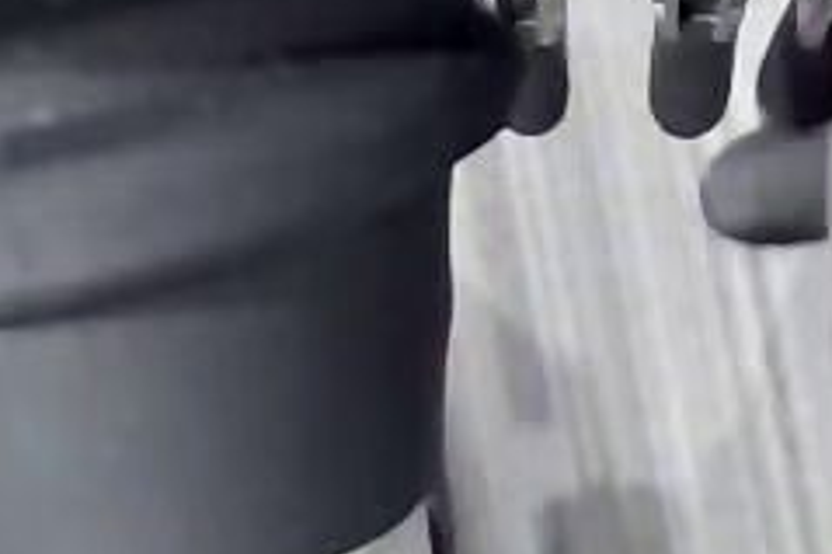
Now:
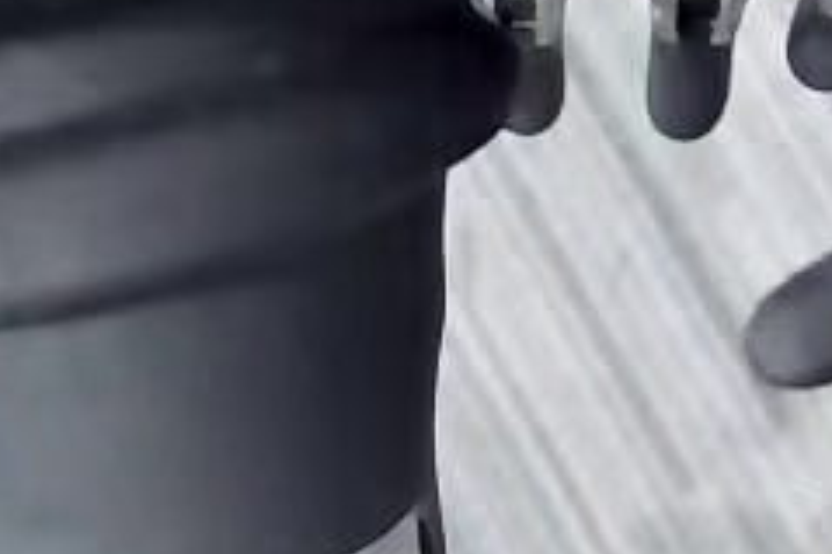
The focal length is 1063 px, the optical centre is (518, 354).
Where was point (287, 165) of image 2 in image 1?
on the gripper
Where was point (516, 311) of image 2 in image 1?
hidden
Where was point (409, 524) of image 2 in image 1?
on the gripper
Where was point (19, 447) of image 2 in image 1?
on the gripper
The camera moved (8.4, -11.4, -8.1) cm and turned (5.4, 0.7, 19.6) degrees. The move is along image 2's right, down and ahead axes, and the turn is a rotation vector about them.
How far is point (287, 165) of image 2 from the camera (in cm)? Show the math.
Match in image 1: it moves with the camera, so can't triangulate
Depth ≈ 5.5 cm
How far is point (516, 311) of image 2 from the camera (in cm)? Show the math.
Match in image 1: hidden, so can't triangulate
Depth ≈ 66.7 cm
